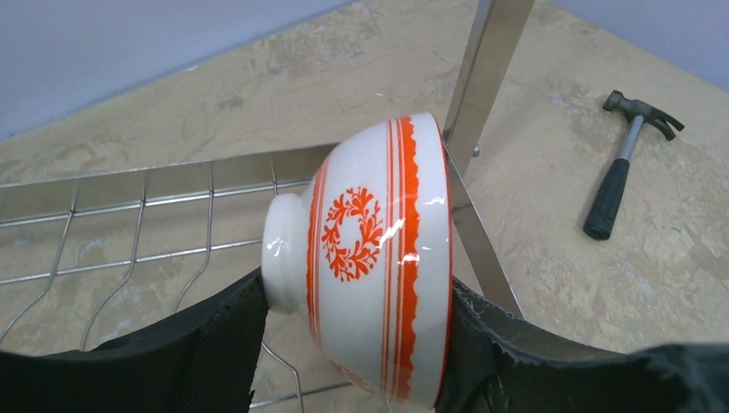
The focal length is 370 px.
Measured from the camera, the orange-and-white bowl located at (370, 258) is 10.2 cm away.
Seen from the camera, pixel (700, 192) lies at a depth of 29.8 cm.
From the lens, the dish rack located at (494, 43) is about 15.6 cm away.
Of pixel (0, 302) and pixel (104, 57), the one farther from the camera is pixel (104, 57).
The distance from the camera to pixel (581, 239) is 26.9 cm.
